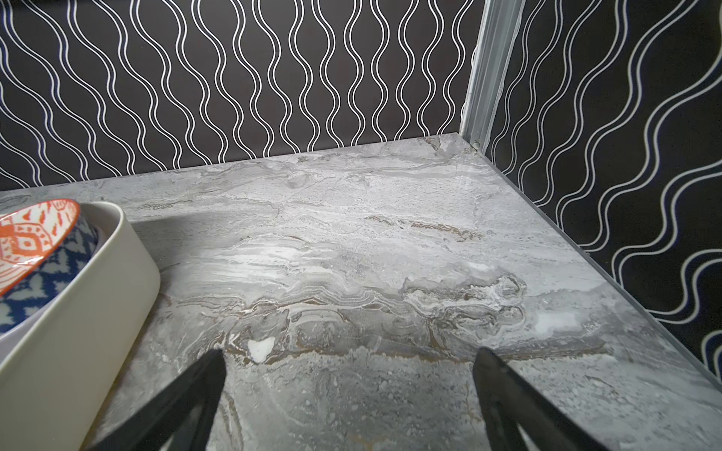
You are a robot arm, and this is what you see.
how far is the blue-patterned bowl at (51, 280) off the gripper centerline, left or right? Best guess: 18.5 cm to the left.
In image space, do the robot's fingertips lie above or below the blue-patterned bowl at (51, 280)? In the shot, the robot's fingertips are below the blue-patterned bowl at (51, 280).
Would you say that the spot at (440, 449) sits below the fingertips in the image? Yes.
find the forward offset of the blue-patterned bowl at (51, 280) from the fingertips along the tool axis Around 6.6 cm forward.
